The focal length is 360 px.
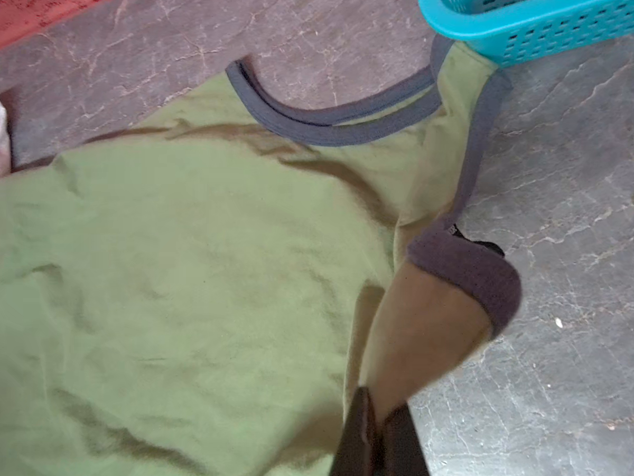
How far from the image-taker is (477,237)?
0.26m

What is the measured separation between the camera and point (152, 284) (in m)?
0.39

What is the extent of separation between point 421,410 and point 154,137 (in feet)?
1.21

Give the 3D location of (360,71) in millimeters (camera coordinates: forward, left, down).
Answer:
(318, -41, -146)

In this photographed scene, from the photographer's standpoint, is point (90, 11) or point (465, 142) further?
point (90, 11)

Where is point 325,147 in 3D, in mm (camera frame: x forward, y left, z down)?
(324, -10, -78)

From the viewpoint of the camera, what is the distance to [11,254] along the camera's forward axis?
1.580 feet

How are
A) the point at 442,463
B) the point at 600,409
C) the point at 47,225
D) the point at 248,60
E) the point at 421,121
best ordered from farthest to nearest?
the point at 47,225
the point at 248,60
the point at 421,121
the point at 442,463
the point at 600,409

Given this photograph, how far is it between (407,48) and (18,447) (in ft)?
1.75

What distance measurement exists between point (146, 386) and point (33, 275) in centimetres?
20.3

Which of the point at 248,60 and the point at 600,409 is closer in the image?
the point at 600,409

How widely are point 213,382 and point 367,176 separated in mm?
217

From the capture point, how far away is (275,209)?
0.34 meters

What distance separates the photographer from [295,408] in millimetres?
307

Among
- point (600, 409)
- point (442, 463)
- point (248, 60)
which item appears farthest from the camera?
point (248, 60)

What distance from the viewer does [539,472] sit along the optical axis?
0.748ft

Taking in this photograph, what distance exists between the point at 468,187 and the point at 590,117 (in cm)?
10.2

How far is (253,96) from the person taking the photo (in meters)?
0.36

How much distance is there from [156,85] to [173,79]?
0.02 meters

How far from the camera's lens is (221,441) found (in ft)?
1.09

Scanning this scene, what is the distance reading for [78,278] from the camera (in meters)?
0.43

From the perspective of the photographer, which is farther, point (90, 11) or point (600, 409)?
point (90, 11)

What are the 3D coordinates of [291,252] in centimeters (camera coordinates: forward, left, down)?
(32.6, 2.0, 1.0)
